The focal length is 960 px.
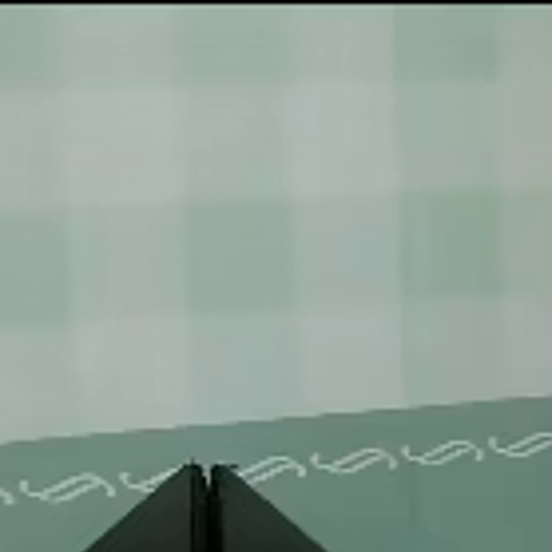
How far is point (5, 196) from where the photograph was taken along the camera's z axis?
0.315 m

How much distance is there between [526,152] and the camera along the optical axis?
362mm

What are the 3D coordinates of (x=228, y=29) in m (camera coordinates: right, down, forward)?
(-0.016, -0.083, 0.331)

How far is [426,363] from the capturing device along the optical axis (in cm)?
35.5

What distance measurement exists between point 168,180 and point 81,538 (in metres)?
0.128

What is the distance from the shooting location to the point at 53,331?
320 millimetres

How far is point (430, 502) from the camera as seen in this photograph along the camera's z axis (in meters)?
0.358

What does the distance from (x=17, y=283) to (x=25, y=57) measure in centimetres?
7.4

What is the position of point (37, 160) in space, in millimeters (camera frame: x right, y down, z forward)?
(-79, -38, 317)

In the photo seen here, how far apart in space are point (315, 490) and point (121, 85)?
6.26 inches

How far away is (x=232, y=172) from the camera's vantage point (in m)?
0.334

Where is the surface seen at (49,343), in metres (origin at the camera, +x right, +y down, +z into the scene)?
(-0.077, 0.023, 0.320)

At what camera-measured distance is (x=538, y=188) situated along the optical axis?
36.3 centimetres

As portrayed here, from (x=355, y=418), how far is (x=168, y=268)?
8.8cm

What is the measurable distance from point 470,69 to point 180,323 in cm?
13.9

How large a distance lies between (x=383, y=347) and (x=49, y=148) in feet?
0.450

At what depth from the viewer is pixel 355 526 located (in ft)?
1.151

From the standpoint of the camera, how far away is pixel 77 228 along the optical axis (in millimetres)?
321
